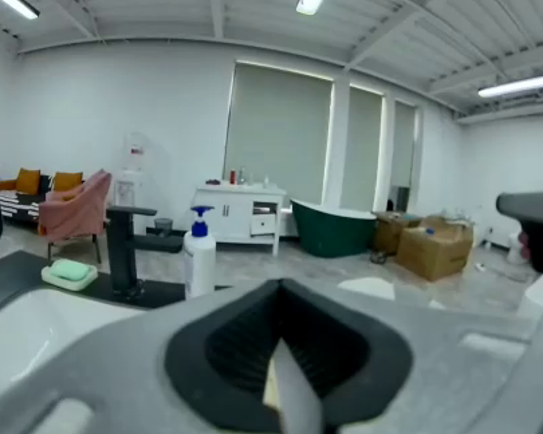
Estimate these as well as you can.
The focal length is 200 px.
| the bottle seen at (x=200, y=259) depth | 32.7 centimeters |
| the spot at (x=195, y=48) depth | 202.5 centimeters |
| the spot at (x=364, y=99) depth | 268.7 centimeters |
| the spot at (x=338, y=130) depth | 265.3 centimeters |
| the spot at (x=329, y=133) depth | 273.2 centimeters |
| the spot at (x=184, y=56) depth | 202.7 centimeters |
